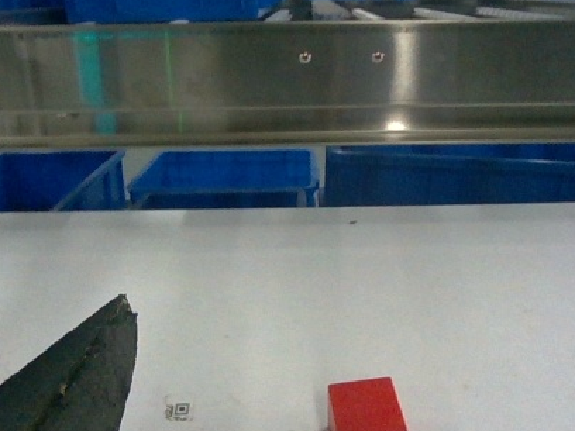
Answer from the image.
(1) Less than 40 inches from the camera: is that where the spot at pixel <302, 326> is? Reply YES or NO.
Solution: YES
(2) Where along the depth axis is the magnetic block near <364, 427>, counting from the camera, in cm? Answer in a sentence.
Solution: Seen from the camera, the magnetic block near <364, 427> lies at a depth of 28.5 centimeters.
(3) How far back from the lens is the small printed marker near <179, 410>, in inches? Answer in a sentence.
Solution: The camera sees the small printed marker near <179, 410> at a depth of 13.6 inches.
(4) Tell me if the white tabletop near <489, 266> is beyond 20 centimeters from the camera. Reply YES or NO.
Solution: YES
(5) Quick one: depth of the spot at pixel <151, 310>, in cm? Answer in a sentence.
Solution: In camera coordinates, the spot at pixel <151, 310> has a depth of 42.6 centimeters.
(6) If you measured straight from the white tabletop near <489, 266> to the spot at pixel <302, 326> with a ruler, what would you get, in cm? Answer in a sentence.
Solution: The vector from the white tabletop near <489, 266> to the spot at pixel <302, 326> has a length of 16.6 centimeters.
